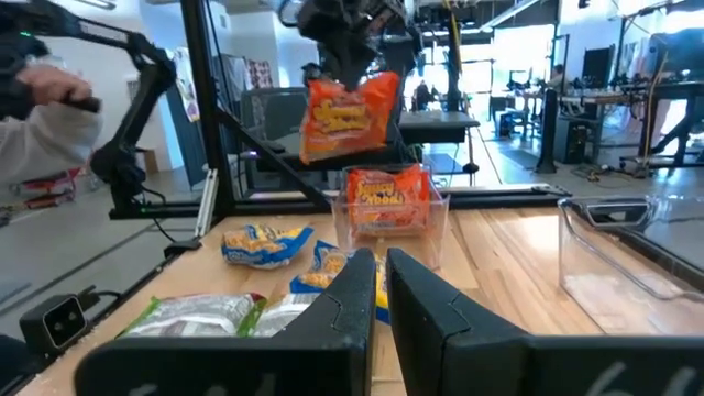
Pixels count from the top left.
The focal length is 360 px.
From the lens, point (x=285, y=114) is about 219 cm away.
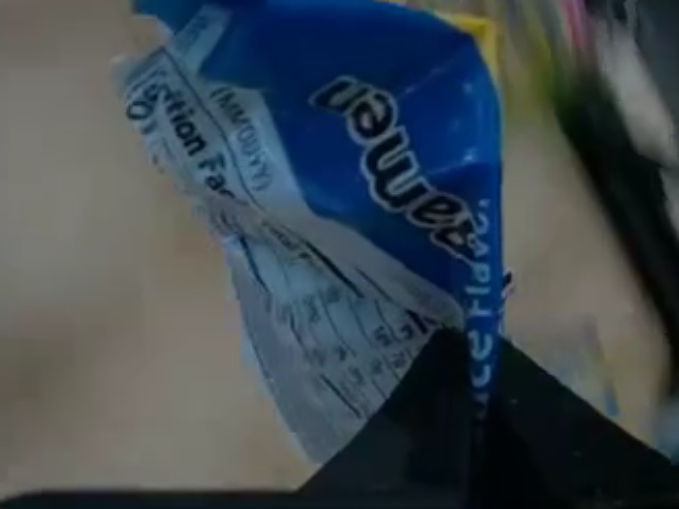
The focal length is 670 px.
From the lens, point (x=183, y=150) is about 13 cm away.
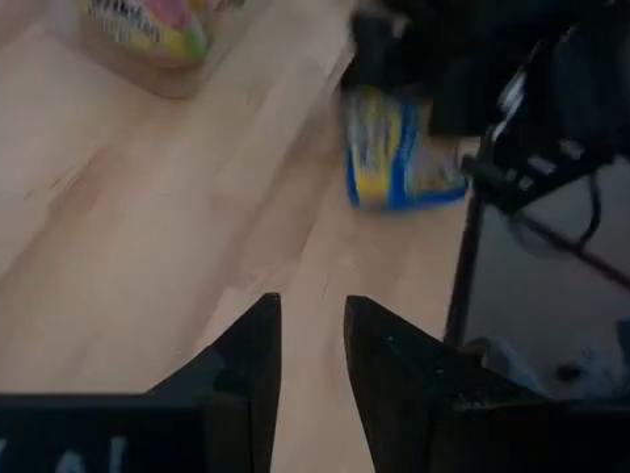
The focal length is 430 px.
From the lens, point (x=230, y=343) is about 7 cm away.
